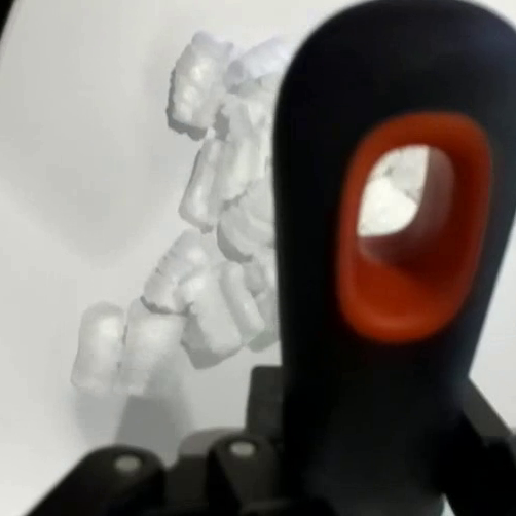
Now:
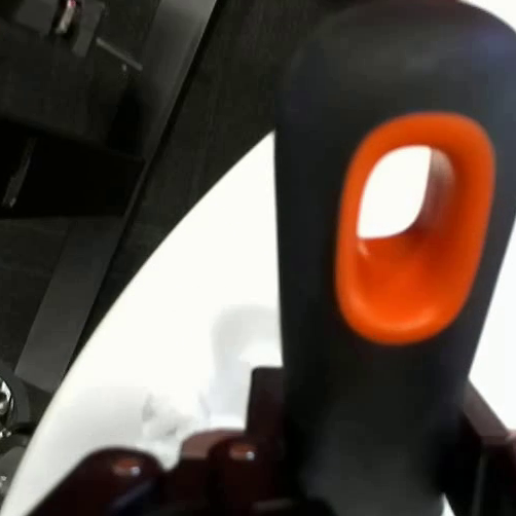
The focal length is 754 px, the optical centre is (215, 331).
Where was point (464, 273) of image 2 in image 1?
moved
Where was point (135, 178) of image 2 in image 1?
hidden
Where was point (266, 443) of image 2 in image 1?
on the gripper
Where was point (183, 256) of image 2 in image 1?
out of view
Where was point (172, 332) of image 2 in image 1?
out of view
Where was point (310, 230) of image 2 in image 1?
on the gripper
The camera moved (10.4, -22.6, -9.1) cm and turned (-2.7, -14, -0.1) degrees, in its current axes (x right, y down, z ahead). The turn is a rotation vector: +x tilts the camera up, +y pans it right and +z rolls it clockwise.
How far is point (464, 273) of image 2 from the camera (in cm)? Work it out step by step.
In image 1: it moved, so can't triangulate
Estimated depth ≈ 11.3 cm
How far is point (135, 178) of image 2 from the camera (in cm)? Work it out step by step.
In image 1: hidden, so can't triangulate
Estimated depth ≈ 102.1 cm
